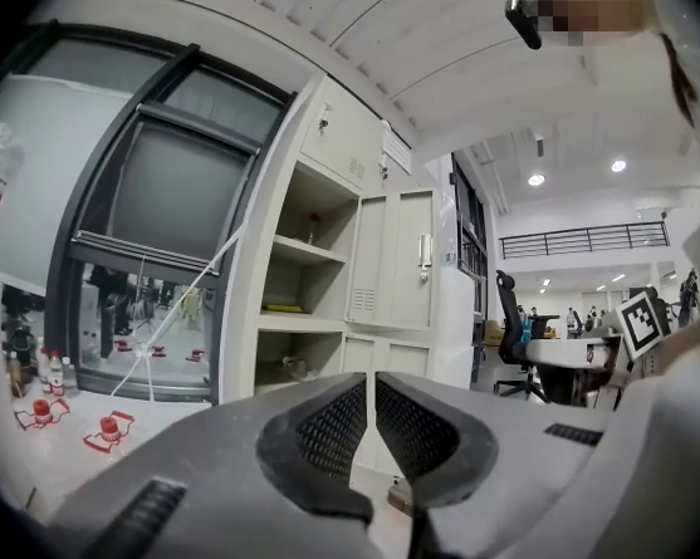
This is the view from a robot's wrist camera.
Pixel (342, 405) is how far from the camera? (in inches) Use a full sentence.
From where the picture was taken, pixel (342, 405) is about 3.2 inches away.

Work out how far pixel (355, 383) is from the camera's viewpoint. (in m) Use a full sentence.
Pixel (355, 383) sits 0.094 meters from the camera.

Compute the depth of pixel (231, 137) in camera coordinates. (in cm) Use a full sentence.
From the viewpoint of this photo, pixel (231, 137) is 91.7 centimeters away.

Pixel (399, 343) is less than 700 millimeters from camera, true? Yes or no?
Yes

